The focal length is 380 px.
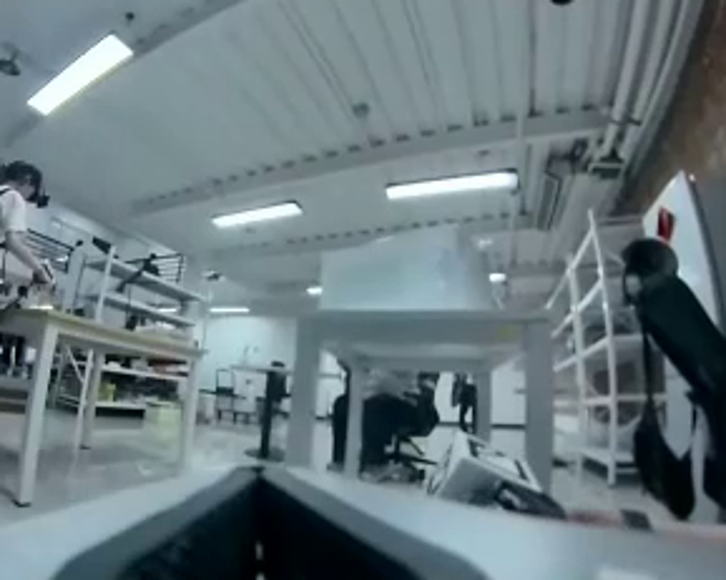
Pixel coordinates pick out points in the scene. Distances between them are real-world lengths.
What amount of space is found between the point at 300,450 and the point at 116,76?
2.872 metres

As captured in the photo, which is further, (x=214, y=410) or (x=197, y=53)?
(x=214, y=410)

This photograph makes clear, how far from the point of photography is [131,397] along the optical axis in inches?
138.15

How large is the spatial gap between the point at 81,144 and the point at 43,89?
116.2cm

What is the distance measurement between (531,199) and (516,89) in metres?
1.749

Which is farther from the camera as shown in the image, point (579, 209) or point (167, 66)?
point (579, 209)

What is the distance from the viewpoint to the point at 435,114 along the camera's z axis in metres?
3.021

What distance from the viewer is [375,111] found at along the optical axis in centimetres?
297.8

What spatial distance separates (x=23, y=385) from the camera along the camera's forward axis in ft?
7.841

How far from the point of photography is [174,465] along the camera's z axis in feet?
6.389

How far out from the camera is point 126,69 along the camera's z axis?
2073 millimetres

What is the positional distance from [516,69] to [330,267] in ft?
7.840

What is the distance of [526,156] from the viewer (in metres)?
3.581

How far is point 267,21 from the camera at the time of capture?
206.4 cm

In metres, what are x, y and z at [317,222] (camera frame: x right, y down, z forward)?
(-0.539, -0.847, 4.701)

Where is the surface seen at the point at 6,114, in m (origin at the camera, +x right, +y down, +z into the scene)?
(-3.088, -1.672, 2.234)

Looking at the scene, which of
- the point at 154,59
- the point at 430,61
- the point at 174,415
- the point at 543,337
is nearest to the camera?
the point at 543,337

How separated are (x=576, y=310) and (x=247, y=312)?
3.388 meters

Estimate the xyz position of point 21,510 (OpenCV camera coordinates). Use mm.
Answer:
(-1059, 765, 805)

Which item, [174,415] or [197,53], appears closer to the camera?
[197,53]

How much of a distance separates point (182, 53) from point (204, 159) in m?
1.314

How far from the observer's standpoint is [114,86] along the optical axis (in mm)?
2309

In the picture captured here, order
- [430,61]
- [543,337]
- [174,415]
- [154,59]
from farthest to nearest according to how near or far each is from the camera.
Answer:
[174,415] → [430,61] → [154,59] → [543,337]
